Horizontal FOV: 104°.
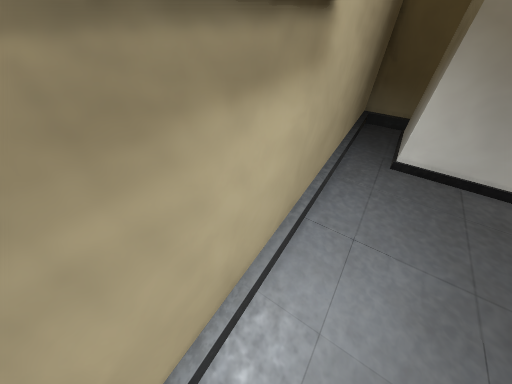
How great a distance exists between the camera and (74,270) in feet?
0.970

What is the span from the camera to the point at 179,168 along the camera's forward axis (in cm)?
39.0

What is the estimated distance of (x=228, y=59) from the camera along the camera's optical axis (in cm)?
39.2

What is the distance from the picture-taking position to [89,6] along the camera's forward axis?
8.25 inches

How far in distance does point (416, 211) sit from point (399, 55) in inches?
71.09

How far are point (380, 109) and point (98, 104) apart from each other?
9.900ft

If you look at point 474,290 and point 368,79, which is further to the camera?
point 368,79

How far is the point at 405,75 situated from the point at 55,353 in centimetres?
314.3

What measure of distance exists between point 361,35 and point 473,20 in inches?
25.84

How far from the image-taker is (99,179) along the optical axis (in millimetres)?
279

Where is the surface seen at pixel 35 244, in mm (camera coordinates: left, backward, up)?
(272, -246, -65)

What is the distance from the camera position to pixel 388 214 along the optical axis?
141.1 cm

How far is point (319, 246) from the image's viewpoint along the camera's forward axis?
1219 mm

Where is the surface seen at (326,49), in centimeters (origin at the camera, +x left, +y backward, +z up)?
(-27.8, -78.6, 56.2)

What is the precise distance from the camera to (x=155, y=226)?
0.394 m

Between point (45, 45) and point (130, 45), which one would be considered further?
point (130, 45)

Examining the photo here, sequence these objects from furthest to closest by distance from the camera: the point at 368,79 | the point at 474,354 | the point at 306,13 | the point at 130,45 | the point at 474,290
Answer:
the point at 368,79 > the point at 474,290 > the point at 474,354 > the point at 306,13 > the point at 130,45

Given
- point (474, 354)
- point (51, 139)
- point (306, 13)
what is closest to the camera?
point (51, 139)

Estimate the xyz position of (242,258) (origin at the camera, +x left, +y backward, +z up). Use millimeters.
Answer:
(59, -865, -289)

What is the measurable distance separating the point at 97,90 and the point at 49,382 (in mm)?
470

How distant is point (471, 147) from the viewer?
4.762 feet

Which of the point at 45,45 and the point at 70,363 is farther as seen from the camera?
the point at 70,363

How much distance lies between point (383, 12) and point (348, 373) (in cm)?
213.2
